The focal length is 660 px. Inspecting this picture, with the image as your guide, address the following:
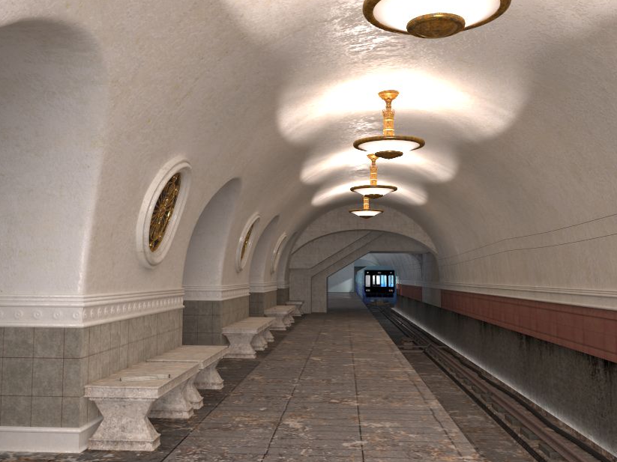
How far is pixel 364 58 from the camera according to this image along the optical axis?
788 centimetres

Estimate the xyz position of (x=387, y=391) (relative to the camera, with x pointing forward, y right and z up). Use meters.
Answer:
(8.13, 0.96, -1.95)

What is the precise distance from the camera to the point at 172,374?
597cm

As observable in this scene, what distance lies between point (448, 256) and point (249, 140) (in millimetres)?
13864

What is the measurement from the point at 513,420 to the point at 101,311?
7771 mm

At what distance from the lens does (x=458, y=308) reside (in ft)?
67.4

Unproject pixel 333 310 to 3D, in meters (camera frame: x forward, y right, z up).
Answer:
(27.69, 1.02, -3.30)

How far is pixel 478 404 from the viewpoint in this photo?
13234 millimetres

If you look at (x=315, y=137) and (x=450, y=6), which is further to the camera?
(x=315, y=137)

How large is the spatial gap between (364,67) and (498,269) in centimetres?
822

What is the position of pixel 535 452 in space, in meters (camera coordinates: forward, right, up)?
(9.47, 3.20, -3.13)

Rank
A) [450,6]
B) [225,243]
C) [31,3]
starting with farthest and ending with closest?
[225,243]
[450,6]
[31,3]

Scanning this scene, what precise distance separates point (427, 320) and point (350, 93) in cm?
2097

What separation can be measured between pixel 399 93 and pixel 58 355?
6158 mm

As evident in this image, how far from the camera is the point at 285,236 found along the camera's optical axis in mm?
19019

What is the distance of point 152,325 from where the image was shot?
721 centimetres

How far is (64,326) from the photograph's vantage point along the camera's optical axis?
17.2 feet

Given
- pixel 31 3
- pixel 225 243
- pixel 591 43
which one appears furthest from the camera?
pixel 225 243

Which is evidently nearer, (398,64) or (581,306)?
(398,64)

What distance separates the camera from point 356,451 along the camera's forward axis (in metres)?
5.32

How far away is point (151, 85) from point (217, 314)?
21.4 ft

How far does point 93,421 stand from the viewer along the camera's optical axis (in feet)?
17.9

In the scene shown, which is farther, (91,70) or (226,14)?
(226,14)
